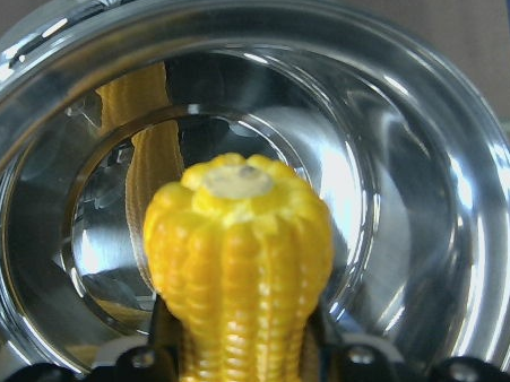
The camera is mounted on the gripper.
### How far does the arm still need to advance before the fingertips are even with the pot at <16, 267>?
72 mm

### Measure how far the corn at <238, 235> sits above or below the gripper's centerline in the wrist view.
36 mm up

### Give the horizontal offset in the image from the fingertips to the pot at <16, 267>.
92 mm left

